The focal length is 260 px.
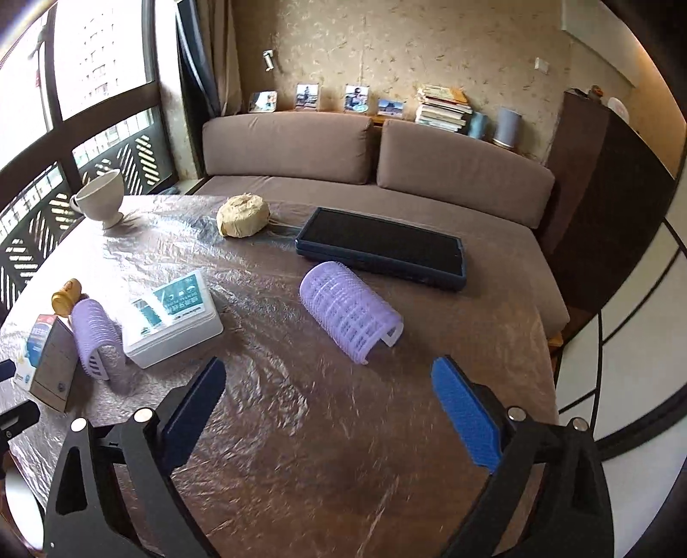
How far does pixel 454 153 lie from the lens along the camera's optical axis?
3.243ft

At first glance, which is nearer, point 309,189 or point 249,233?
point 249,233

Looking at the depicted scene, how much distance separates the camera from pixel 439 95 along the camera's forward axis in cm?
95.9

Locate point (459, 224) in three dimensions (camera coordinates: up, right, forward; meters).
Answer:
(0.294, 0.541, 1.039)

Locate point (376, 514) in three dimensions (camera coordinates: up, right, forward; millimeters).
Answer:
(-126, 25, 112)

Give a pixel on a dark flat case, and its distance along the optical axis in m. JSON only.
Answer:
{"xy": [381, 246], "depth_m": 0.238}

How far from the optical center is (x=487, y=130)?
3.550 feet

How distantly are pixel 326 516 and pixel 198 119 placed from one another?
169.3 cm

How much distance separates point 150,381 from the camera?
0.159 m

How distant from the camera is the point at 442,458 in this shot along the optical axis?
13.4cm

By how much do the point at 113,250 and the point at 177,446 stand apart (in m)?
0.329

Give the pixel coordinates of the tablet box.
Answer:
(49, 360)

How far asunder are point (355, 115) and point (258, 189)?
1.906ft

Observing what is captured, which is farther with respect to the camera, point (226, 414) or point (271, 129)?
point (271, 129)

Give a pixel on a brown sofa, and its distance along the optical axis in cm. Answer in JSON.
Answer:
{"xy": [378, 159], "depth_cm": 119.5}

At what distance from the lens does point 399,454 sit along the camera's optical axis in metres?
0.137

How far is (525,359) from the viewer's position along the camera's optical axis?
18.0cm

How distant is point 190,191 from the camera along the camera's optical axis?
128.0cm

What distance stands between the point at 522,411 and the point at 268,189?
4.258 ft

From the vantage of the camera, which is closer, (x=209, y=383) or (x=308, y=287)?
(x=209, y=383)
